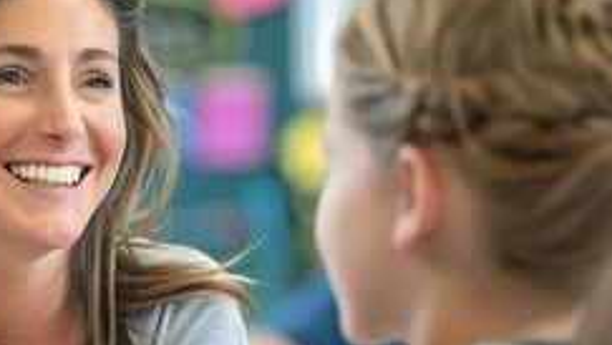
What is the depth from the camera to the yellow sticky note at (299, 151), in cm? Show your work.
Edges: (304, 109), (306, 194)
Actual size parallel to the image plane ~ 18.9 cm
Size in pixels = sqrt((306 - 304)**2 + (194 - 109)**2) = 85 px
Focal length ~ 3550 px
Depth = focal length * actual size / size in pixels = 3550 * 18.9 / 85 = 789.4 cm
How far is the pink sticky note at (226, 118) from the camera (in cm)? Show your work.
Edges: (231, 66), (231, 171)
Actual size parallel to the image plane ~ 23.6 cm
Size in pixels = 171 - 66 = 105 px
Depth = focal length * actual size / size in pixels = 3550 * 23.6 / 105 = 797.9 cm
